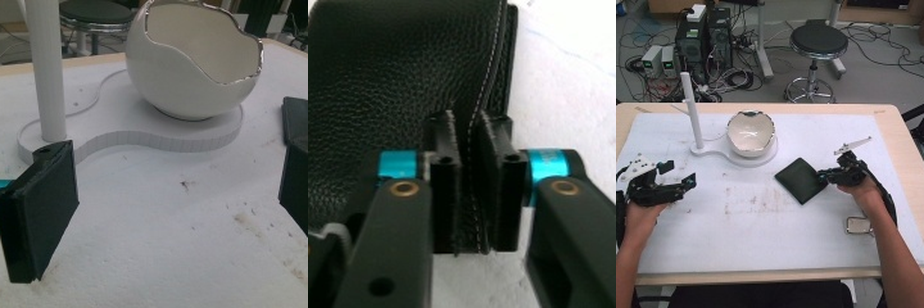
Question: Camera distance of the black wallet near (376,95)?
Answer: 121 mm

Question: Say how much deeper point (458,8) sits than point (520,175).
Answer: 50 mm

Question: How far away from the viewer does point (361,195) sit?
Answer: 78 mm

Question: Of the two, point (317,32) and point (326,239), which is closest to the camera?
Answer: point (326,239)

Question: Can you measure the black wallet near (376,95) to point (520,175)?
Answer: 65 mm

